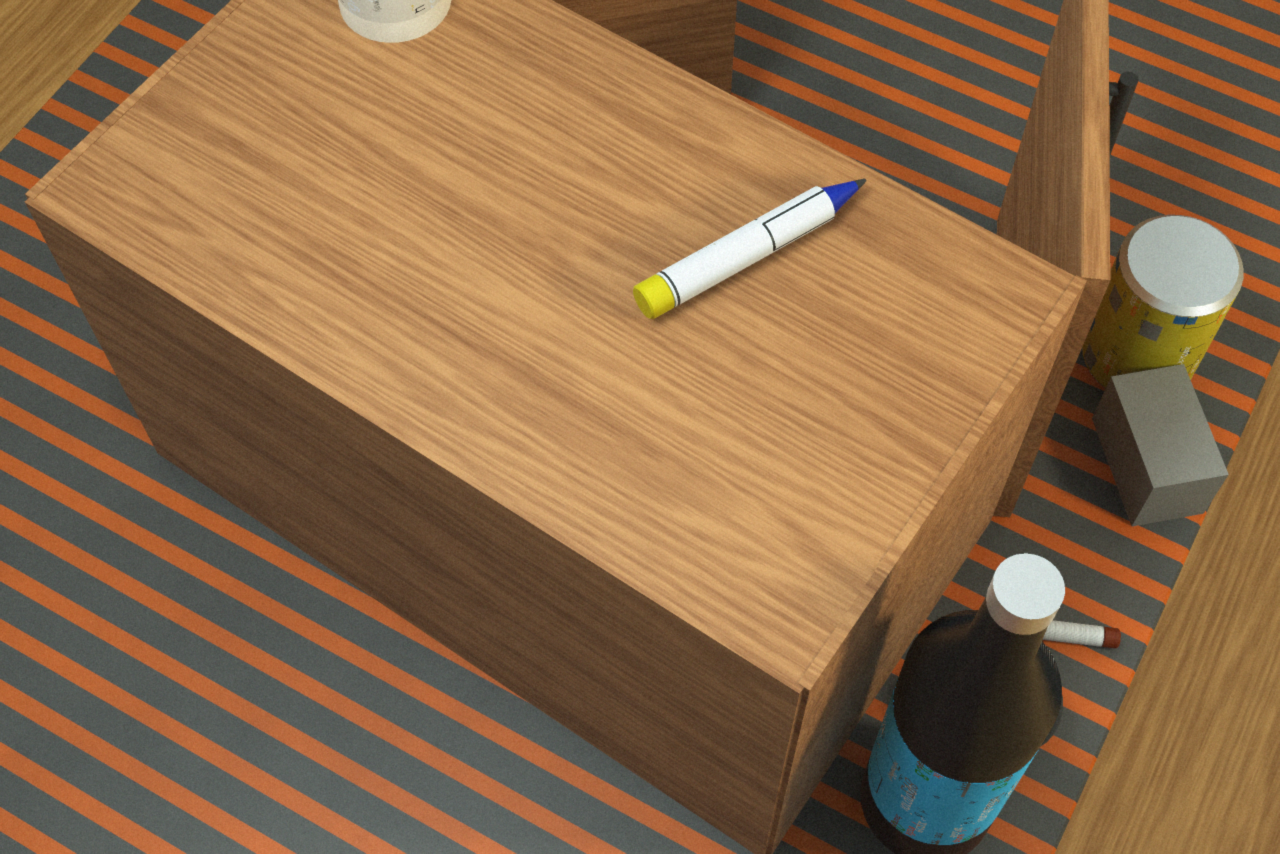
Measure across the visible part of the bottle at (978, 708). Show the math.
Physical size ≈ 7.4 cm
Edge pixels: (897, 679), (1047, 734)
Apparent size = √((1047 - 897)² + (734 - 679)²) = 160 px
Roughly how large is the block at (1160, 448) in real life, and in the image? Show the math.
Physical size ≈ 9.5 cm
Edge pixels: (1133, 373), (1186, 516)
Apparent size = √((1186 - 1133)² + (516 - 373)²) = 153 px
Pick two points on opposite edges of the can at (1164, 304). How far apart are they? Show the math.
Physical size ≈ 10.0 cm
Edge pixels: (1137, 371), (1200, 220)
Apparent size = √((1200 - 1137)² + (371 - 220)²) = 164 px
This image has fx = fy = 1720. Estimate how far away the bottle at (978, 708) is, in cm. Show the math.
Depth = focal length · physical size / apparent size = 1720 · 7.4 / 160 = 79.5 cm
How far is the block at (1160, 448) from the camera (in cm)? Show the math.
Depth = focal length · physical size / apparent size = 1720 · 9.5 / 153 = 106.8 cm
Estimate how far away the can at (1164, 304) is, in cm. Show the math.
Depth = focal length · physical size / apparent size = 1720 · 10.0 / 164 = 104.9 cm
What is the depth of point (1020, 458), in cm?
100.1
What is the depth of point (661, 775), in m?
0.961
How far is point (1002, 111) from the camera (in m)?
1.227
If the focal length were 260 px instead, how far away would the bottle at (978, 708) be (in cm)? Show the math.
Depth = focal length · physical size / apparent size = 260 · 7.4 / 160 = 12.0 cm
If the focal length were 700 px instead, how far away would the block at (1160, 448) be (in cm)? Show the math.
Depth = focal length · physical size / apparent size = 700 · 9.5 / 153 = 43.5 cm
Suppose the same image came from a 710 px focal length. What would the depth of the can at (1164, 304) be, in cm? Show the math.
Depth = focal length · physical size / apparent size = 710 · 10.0 / 164 = 43.3 cm
